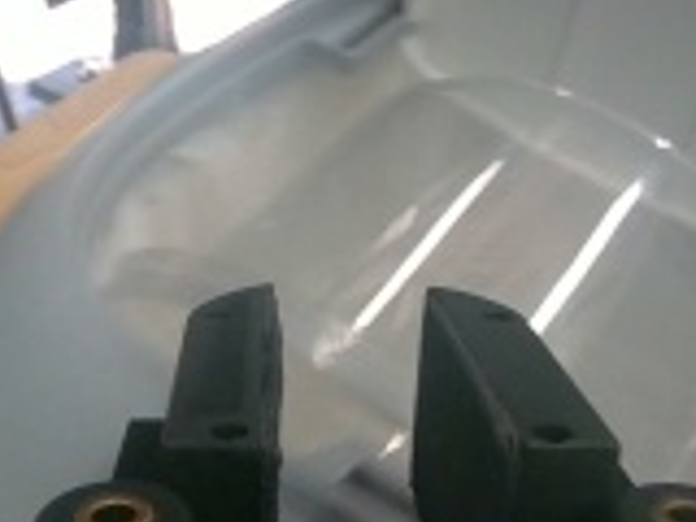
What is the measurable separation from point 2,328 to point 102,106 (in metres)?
0.49

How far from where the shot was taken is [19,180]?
0.55 metres

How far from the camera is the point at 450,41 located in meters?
0.23

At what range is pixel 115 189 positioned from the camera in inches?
6.84

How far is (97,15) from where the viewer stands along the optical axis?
5.756 ft

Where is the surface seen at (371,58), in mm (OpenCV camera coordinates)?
(5, -47, 227)

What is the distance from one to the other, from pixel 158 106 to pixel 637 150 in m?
0.10

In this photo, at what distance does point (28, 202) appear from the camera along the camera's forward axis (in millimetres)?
164

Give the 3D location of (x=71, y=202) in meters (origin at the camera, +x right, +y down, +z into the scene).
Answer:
(-0.048, -0.010, 0.160)

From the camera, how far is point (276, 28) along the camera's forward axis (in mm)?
211

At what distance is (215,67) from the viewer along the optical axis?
20.0 cm

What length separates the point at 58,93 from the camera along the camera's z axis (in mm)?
1575

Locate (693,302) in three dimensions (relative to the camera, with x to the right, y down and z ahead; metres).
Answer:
(0.073, 0.009, 0.210)

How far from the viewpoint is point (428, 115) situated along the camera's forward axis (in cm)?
23.2

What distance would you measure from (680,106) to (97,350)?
0.14m
